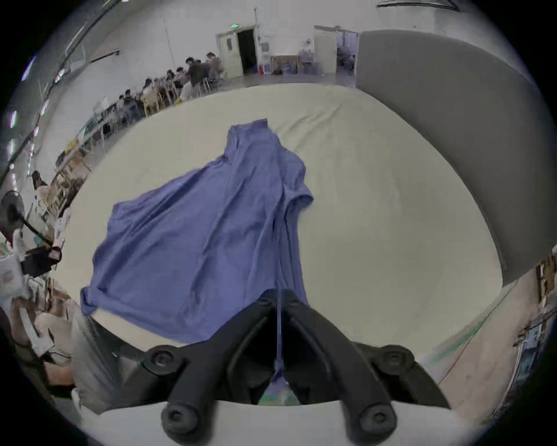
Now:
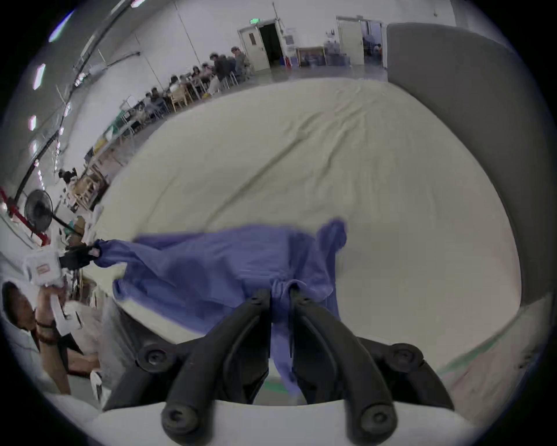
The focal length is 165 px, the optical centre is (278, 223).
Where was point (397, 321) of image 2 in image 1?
[376, 314]
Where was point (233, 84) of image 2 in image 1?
[205, 90]
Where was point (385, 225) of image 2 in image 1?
[354, 220]
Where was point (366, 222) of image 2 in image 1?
[336, 218]
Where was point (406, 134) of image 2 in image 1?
[374, 136]
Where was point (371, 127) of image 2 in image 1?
[339, 130]
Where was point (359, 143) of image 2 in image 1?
[327, 145]
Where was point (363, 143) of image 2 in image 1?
[331, 145]
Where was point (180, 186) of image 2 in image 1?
[148, 190]
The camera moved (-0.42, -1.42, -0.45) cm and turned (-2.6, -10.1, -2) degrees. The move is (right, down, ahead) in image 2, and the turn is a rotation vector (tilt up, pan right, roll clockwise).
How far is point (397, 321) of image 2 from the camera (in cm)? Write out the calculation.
Same point in image 1: (376, 314)
Lens distortion: too large to triangulate
Depth: about 17.2 cm
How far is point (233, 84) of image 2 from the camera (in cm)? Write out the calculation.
Same point in image 1: (205, 90)
Lens distortion: too large to triangulate
Depth: about 363.6 cm
